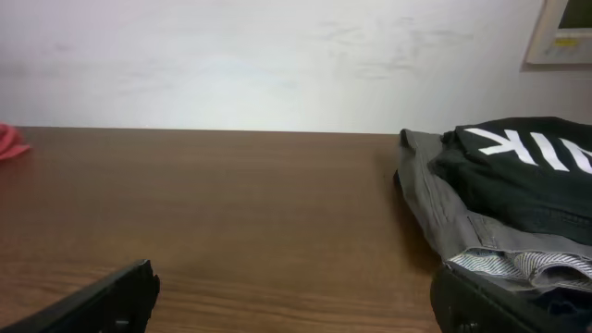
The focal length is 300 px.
Find the left/right offset of the black garment @ (527, 188) relative to the tips of the gripper. (in mm)
228 to the right

Distance, please: fingertips to the grey garment @ (461, 231). (in mm) Number only.
232

How much farther forward along the tool axis is the black garment @ (527, 188) than the fingertips (mm)? Number only.
185

